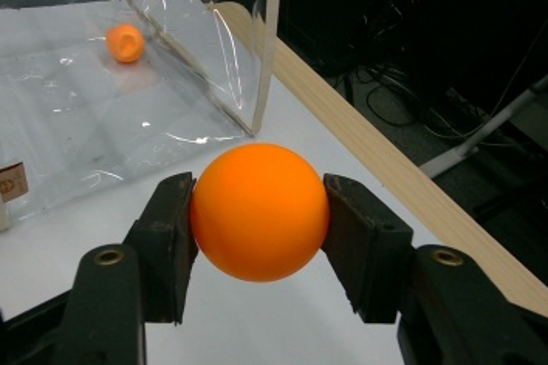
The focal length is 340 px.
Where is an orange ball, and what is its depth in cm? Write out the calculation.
Position in the image: (124, 37)
Edges: (109, 50), (141, 36)
Span in pixels = √((141 - 109)² + (50 - 36)²) = 35 px
Actual span ≈ 3.9 cm
Distance = focal length · actual span / span in pixels = 340 · 3.9 / 35 = 37.9 cm
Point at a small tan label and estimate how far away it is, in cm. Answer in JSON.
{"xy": [10, 175], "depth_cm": 21.5}
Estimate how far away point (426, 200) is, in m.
0.40
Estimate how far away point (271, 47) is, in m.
0.30
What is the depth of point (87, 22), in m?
0.41
